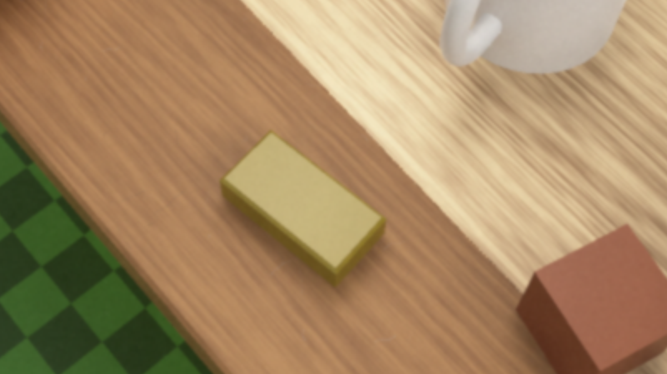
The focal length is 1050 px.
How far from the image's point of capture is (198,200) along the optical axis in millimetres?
408

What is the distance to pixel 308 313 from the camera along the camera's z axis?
0.388 m

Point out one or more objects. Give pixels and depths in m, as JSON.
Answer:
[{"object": "block", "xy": [303, 208], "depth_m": 0.389}]

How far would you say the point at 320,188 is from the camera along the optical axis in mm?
392

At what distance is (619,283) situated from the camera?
354mm
